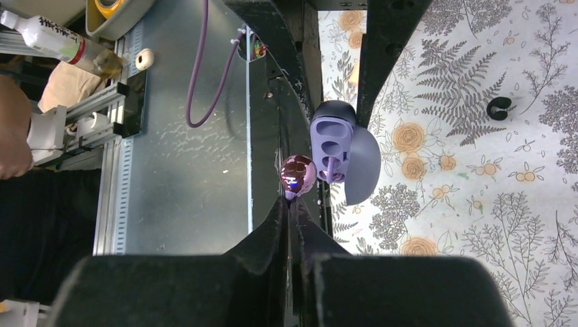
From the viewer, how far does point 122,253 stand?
631 millimetres

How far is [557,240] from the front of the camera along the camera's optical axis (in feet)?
0.966

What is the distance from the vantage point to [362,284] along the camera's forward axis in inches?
1.23

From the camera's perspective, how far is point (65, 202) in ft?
2.589

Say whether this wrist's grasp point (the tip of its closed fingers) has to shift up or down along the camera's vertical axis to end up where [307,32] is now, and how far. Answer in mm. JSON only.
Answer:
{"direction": "up", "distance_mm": 92}

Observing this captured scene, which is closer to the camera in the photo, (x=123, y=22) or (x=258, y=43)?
(x=258, y=43)

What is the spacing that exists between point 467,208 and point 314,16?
11.11 inches

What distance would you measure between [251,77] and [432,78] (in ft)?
0.994

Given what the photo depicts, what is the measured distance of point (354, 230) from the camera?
0.397 metres

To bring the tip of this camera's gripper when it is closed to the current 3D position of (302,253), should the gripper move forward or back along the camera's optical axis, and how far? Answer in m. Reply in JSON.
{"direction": "back", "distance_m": 0.071}

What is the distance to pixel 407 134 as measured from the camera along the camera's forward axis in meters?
0.385

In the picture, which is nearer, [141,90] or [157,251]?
[157,251]

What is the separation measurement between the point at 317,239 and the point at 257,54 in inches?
20.09

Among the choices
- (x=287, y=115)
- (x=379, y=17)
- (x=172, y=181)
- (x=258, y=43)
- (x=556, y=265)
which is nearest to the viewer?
(x=379, y=17)

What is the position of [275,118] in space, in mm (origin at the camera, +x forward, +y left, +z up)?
(491, 27, 81)

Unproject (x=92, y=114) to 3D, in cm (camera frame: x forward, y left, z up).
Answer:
(78.0, 53.3, 13.9)

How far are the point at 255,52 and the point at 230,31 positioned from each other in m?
0.094

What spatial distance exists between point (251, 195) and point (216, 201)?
7.7 cm

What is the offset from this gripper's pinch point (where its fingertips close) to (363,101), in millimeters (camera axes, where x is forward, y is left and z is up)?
(18, -42, 56)

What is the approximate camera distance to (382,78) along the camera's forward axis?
15.2 centimetres

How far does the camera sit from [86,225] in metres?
0.752

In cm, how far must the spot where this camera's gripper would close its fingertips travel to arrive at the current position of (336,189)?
28.0

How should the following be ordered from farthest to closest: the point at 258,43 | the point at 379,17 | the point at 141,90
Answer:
the point at 141,90 > the point at 258,43 > the point at 379,17

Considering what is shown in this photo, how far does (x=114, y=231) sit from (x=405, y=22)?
0.734 m

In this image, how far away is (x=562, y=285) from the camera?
28.7 centimetres

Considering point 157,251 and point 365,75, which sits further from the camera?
point 157,251

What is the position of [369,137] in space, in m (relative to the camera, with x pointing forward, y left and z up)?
(0.169, -0.045, 0.017)
